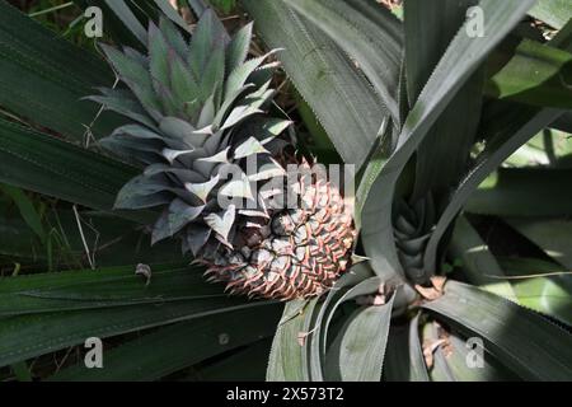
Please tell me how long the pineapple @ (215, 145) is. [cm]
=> about 27.7 centimetres
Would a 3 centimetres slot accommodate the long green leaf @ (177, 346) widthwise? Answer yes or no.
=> no
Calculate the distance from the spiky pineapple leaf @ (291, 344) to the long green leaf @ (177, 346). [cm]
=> about 16.9 centimetres
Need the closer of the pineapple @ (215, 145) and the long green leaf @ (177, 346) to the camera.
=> the pineapple
